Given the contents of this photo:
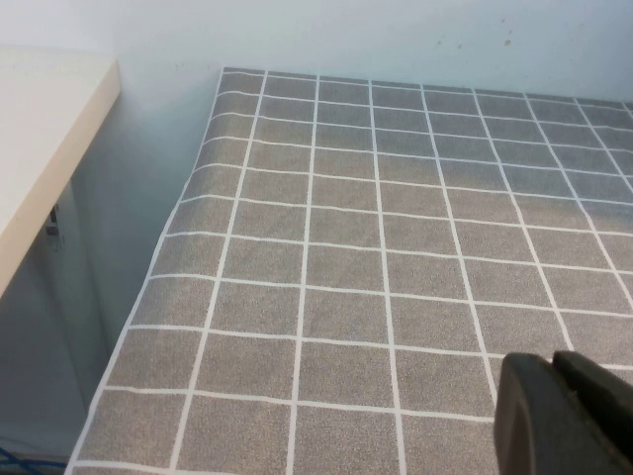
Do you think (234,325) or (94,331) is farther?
(94,331)

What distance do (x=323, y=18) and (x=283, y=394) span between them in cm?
41.7

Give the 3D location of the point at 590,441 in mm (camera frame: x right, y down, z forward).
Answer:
(37, 26, 79)

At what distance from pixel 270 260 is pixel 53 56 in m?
0.385

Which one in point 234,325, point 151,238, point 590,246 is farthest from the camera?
point 151,238

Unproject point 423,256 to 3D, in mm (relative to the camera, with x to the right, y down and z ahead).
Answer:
(75, 7, 403)

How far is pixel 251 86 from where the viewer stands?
1.952ft

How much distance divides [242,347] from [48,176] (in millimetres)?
249

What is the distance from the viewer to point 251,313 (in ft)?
1.139

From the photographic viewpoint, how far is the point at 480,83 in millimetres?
636

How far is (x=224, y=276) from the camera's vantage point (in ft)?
1.217

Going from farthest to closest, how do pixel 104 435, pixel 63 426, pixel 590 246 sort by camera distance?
pixel 63 426 → pixel 590 246 → pixel 104 435

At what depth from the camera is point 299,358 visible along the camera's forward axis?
1.061 feet

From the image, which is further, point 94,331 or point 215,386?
point 94,331

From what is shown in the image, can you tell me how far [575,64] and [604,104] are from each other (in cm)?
5.4

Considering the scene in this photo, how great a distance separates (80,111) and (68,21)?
122 millimetres

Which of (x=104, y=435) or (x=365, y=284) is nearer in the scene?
(x=104, y=435)

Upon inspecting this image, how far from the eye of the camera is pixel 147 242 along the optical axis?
775 mm

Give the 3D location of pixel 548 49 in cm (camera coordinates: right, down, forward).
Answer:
(23.9, -20.0, 61.3)

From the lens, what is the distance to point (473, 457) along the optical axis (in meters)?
0.285

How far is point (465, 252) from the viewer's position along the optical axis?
1.349 ft

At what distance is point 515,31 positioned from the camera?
1.972 feet

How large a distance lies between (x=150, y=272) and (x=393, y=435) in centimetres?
17.8
